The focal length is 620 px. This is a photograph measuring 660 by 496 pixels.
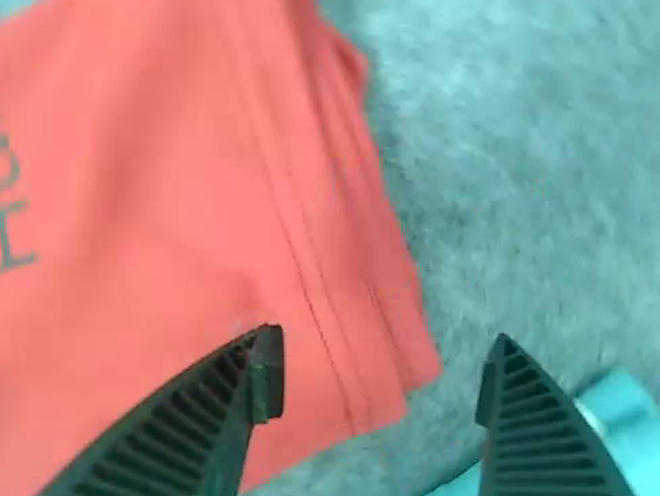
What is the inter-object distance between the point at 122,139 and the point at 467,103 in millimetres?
105

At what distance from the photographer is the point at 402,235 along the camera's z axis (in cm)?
19.8

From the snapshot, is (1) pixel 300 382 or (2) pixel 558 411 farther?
(1) pixel 300 382

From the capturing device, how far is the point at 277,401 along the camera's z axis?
0.121 metres

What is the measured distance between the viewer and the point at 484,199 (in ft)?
0.656

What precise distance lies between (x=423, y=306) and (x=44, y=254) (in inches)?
4.68

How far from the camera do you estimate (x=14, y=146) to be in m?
0.174

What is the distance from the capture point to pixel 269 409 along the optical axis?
0.118 m

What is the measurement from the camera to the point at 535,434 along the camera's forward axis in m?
0.096

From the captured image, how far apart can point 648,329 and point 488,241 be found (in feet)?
0.223

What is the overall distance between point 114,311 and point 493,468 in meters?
0.125

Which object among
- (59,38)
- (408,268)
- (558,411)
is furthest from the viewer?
(408,268)

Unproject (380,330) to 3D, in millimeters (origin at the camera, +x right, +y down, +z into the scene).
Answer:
(17, 27, 201)

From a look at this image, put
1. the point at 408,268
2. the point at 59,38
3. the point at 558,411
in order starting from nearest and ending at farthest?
1. the point at 558,411
2. the point at 59,38
3. the point at 408,268

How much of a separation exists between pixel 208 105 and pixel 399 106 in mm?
58

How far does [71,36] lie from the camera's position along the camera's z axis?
0.558ft

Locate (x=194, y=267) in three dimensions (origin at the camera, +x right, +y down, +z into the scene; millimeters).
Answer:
(-41, 6, 185)

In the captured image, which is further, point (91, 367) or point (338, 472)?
point (338, 472)

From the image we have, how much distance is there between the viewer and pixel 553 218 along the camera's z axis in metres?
0.205

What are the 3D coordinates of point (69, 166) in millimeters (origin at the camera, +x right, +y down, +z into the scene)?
(-75, -23, 174)

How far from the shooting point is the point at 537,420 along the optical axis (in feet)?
0.326

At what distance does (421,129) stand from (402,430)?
4.00 inches
